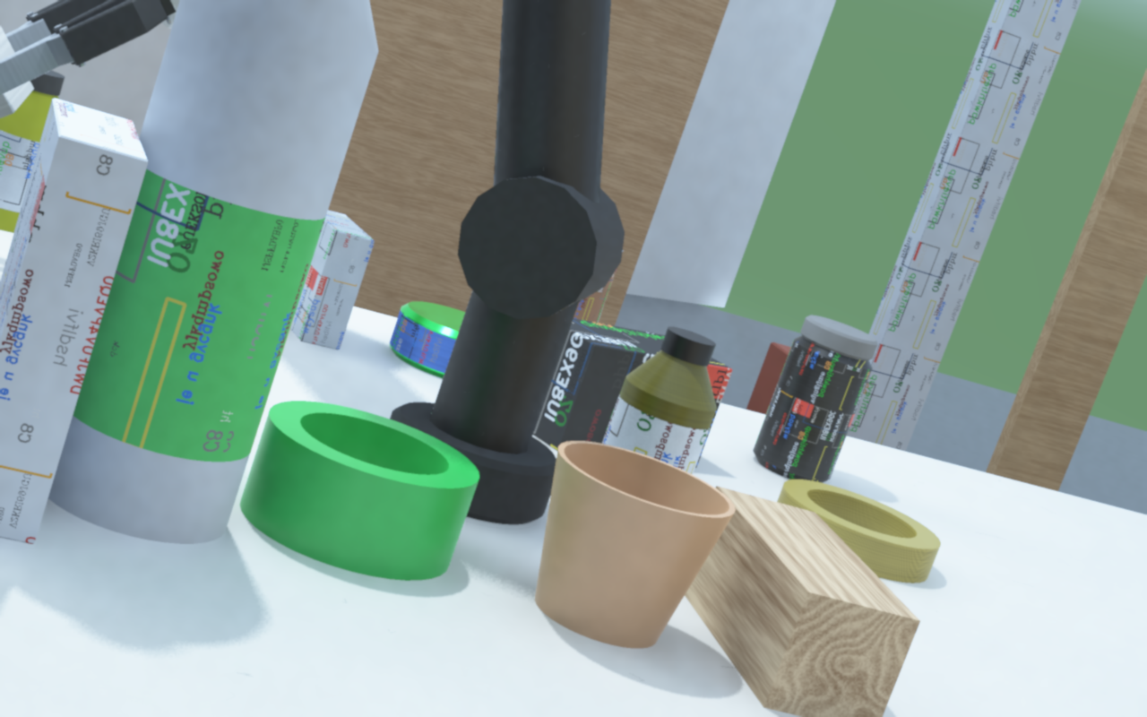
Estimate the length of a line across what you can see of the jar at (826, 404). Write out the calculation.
Actual size ≈ 5.9 cm
Opposite edges: (777, 386), (854, 415)
Size in pixels = √((854 - 777)² + (415 - 386)²) = 82 px
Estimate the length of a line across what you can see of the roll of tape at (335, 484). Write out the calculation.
Actual size ≈ 10.4 cm
Opposite edges: (254, 457), (462, 526)
Size in pixels = √((462 - 254)² + (526 - 457)²) = 219 px
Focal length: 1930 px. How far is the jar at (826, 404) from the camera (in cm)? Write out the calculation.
Depth = focal length × actual size / size in pixels = 1930 × 5.9 / 82 = 138.9 cm
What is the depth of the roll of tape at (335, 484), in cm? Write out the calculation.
Depth = focal length × actual size / size in pixels = 1930 × 10.4 / 219 = 91.7 cm
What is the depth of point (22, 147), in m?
1.306
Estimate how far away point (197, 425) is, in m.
0.842
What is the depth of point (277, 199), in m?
0.824
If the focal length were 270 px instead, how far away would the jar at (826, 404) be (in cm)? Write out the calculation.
Depth = focal length × actual size / size in pixels = 270 × 5.9 / 82 = 19.4 cm
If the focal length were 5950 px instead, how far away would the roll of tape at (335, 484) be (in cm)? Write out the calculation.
Depth = focal length × actual size / size in pixels = 5950 × 10.4 / 219 = 282.6 cm
